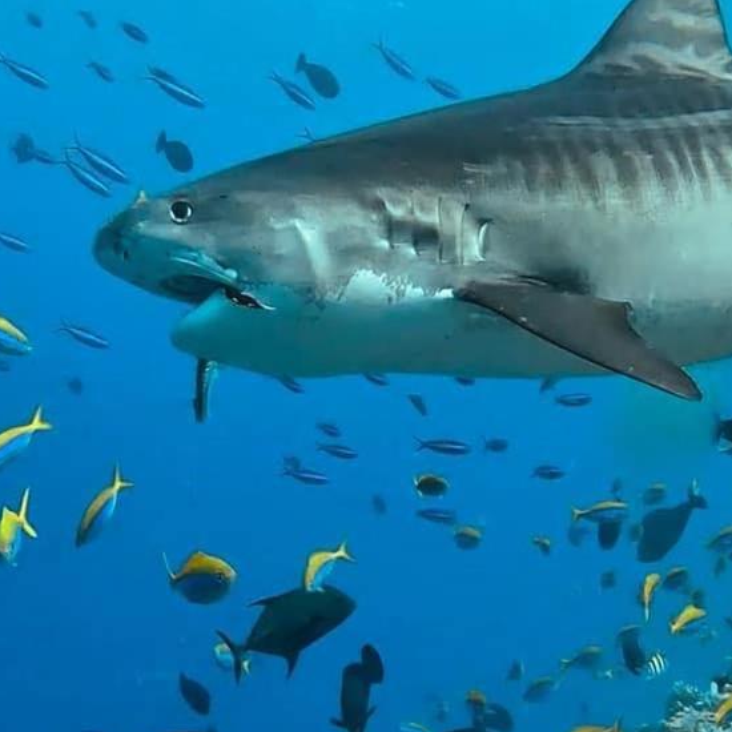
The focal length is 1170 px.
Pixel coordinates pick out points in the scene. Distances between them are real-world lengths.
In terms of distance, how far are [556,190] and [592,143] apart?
319 millimetres

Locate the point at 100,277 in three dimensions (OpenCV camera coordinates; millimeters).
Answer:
(-17795, -6327, 82443)

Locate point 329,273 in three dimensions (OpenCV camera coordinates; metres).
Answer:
(-0.11, -0.31, 3.84)

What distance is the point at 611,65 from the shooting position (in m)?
5.28

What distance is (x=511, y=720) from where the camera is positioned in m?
11.1

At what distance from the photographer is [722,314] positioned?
177 inches

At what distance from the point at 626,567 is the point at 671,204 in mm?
62743

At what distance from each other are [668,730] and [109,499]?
5.24 meters

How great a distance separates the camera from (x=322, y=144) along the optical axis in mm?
4403

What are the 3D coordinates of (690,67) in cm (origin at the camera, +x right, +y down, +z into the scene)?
(151, -139, 522)

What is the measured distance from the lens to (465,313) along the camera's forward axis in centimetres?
410

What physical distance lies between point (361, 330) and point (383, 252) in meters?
0.29

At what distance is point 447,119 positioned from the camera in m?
4.56

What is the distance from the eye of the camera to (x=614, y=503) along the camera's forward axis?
10249mm

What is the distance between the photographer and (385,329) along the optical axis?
160 inches

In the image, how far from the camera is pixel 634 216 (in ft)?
14.1

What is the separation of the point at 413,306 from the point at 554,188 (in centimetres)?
73
